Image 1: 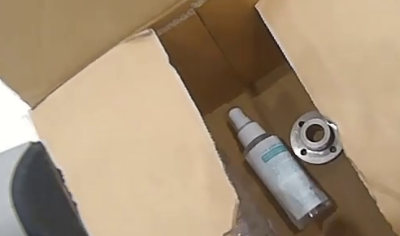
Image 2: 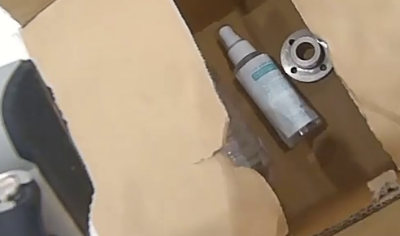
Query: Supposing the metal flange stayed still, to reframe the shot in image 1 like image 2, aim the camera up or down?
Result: Down.
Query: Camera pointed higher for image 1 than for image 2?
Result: Yes.
